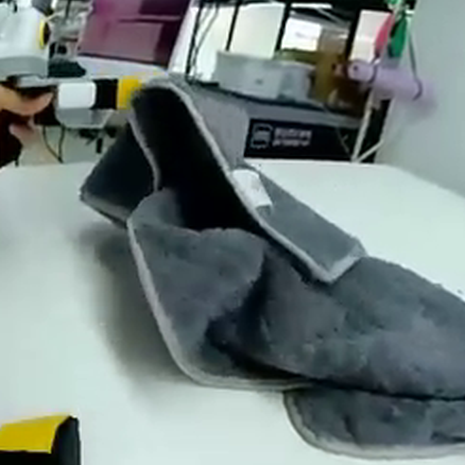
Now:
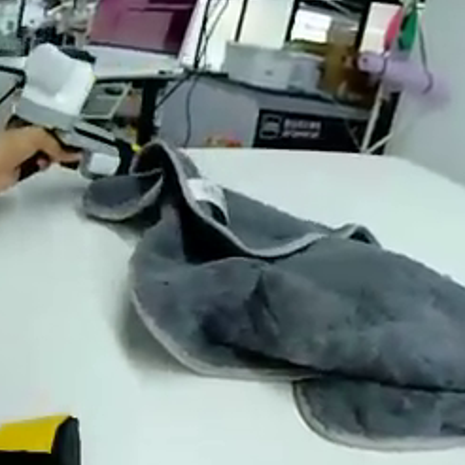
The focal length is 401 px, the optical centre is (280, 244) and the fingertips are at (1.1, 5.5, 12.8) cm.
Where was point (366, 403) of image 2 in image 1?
[355, 412]
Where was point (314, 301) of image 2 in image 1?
[304, 309]
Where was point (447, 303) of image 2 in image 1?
[437, 311]
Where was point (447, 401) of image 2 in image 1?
[436, 410]
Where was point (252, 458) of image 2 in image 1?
out of view
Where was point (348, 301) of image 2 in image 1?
[337, 309]
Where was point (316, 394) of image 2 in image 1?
[307, 403]
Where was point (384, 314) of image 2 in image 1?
[373, 323]
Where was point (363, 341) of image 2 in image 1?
[352, 349]
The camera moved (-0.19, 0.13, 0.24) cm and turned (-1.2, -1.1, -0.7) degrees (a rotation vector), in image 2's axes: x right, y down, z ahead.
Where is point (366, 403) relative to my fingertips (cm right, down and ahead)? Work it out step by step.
Match in image 1: (355, 412)
Lens distortion: too large to triangulate
Depth by eye ≈ 22.2 cm
Right of the camera ≈ 5.1 cm
Down from the camera ≈ 9.5 cm
Offset = (right, down, depth) - fingertips = (5.1, 9.5, 22.2) - (1.1, 5.5, 12.8) = (4.0, 4.0, 9.4) cm
Between the fingers? no
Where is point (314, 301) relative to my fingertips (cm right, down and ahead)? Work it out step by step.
Match in image 1: (304, 309)
Lens distortion: small
With the camera's turn undone = (304, 309) rotated by (1.2, 1.1, 0.7) degrees = (311, 301)
Shift in x = 311 - 314 = -3 px, too small to triangulate
Depth by eye ≈ 24.6 cm
Right of the camera = (x - centre x) · depth / focal length = (314 - 280) · 24.6 / 401 = 2.1 cm
Down from the camera = (y - centre y) · depth / focal length = (301 - 244) · 24.6 / 401 = 3.5 cm
Offset = (right, down, depth) - fingertips = (2.1, 3.5, 24.6) - (1.1, 5.5, 12.8) = (1.0, -2.0, 11.8) cm
Between the fingers? no
